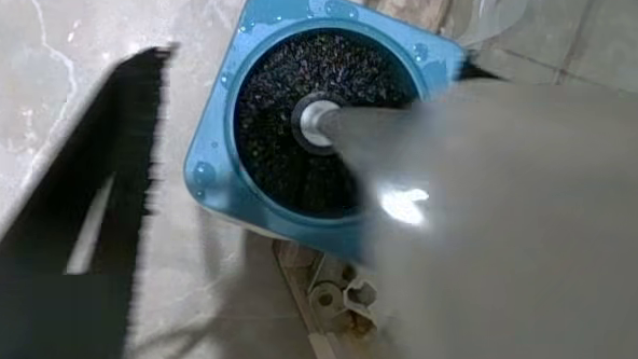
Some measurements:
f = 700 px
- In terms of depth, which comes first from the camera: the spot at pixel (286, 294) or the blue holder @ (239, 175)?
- Pretty sure it's the blue holder @ (239, 175).
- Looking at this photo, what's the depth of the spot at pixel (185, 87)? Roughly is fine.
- Close to 0.45 m.
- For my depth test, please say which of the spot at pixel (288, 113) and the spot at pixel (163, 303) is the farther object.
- The spot at pixel (163, 303), I'd say.
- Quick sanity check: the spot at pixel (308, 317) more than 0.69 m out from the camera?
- no
